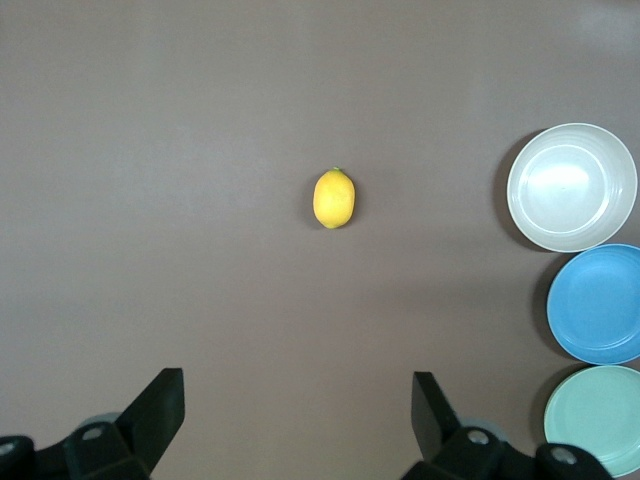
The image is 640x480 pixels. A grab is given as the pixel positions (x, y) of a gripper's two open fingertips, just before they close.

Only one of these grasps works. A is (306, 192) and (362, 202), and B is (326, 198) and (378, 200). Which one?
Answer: A

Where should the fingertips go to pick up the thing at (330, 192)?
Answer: [[308, 198], [360, 198]]

